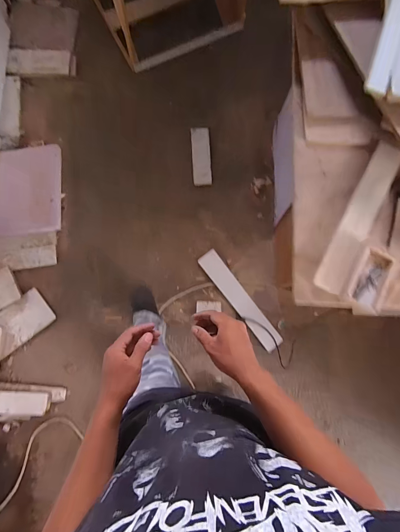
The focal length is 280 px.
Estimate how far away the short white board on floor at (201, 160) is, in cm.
155.1
